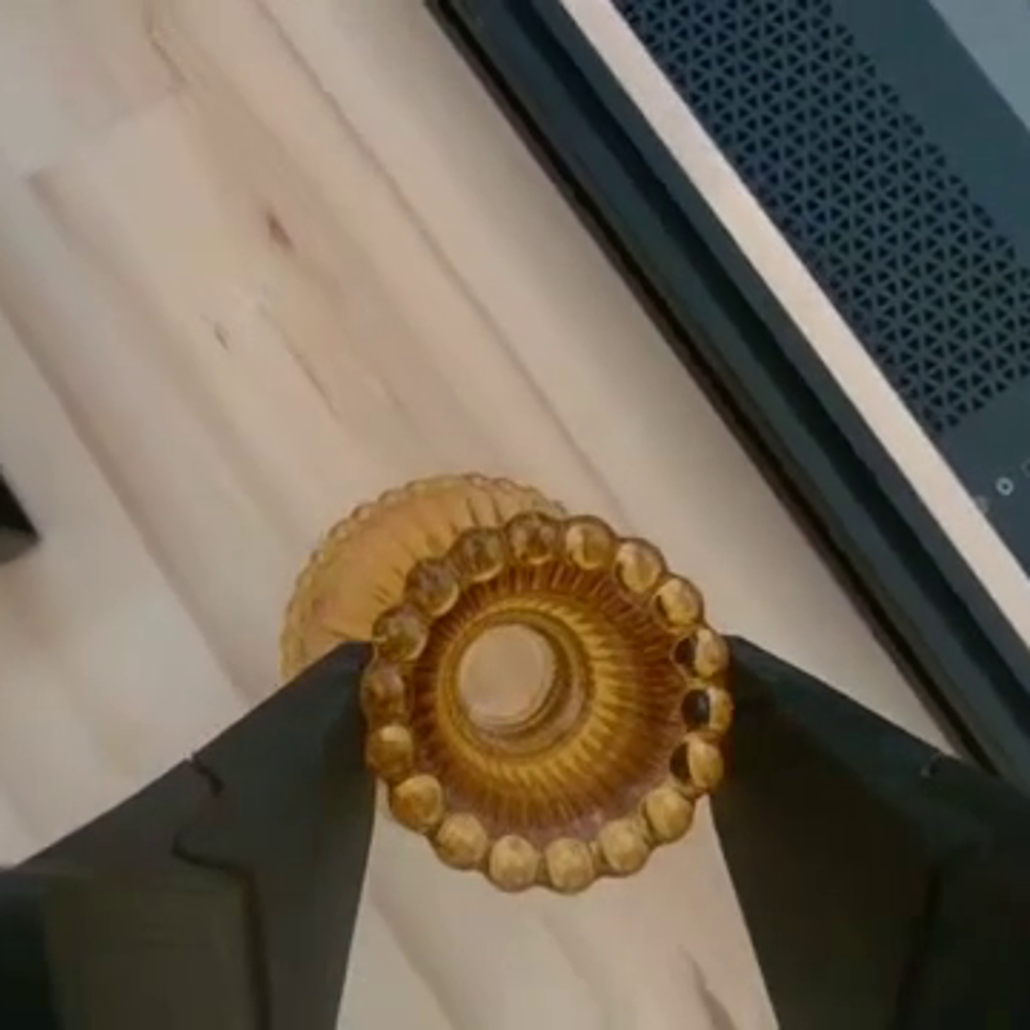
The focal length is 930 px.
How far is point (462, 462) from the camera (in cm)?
22.5
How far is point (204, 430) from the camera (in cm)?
22.2
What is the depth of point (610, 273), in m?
0.234
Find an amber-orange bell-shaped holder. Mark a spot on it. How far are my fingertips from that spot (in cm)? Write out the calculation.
Where the fingertips would meet: at (542, 678), depth ≈ 10.9 cm
Amber-orange bell-shaped holder: at (547, 702), depth ≈ 10.8 cm
Ahead = object depth - fingertip depth = 10.8 - 10.9 = -0.1 cm
Right of the fingertips ≈ 0.1 cm
Down from the fingertips ≈ 0.3 cm
Straight-line distance = sqrt(ahead^2 + right^2 + down^2) = sqrt((-0.1)^2 + 0.1^2 + 0.3^2) = 0.3 cm
